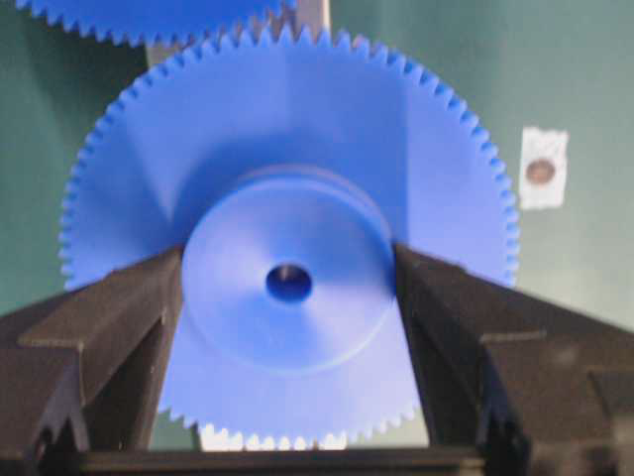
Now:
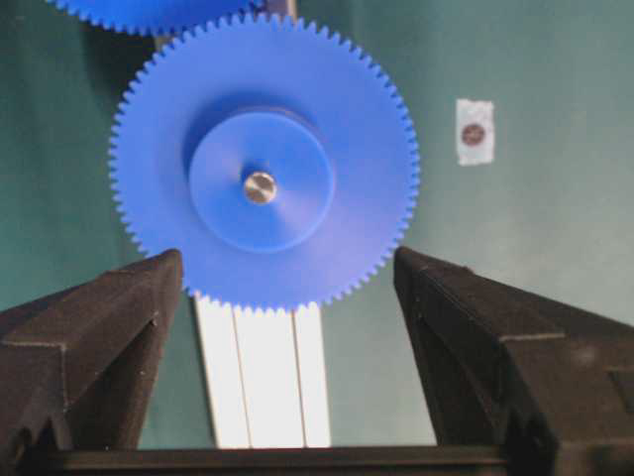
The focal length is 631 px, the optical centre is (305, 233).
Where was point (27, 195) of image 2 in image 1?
out of view
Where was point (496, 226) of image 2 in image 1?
[560, 280]
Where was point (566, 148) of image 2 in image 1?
out of view
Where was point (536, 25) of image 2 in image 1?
[630, 39]
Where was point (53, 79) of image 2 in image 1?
[14, 93]
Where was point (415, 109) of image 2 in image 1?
hidden
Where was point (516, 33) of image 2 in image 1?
[604, 48]
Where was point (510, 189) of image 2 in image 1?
[580, 238]
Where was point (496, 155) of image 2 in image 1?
[567, 197]
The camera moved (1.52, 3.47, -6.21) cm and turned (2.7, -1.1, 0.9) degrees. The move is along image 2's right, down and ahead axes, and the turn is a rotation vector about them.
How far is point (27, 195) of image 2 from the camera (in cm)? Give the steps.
Same point in image 1: out of view, so can't triangulate
Depth ≈ 32.7 cm
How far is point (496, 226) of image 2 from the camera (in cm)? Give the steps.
Same point in image 1: (560, 280)
Lens distortion: small
With the camera's turn undone = (560, 280) rotated by (-2.7, 1.1, -0.9) degrees = (576, 306)
Disparity in x = 576 − 496 = 80 px
Pixels from centre = 576 − 305 = 271 px
Depth = (focal length × move right − pixels from centre × move ahead) ÷ disparity = (631 × 1.52 − 271 × (-6.21)) ÷ 80 = (959.12 − (-1682.91)) ÷ 80 = 2642.03 ÷ 80 = 33.0 cm
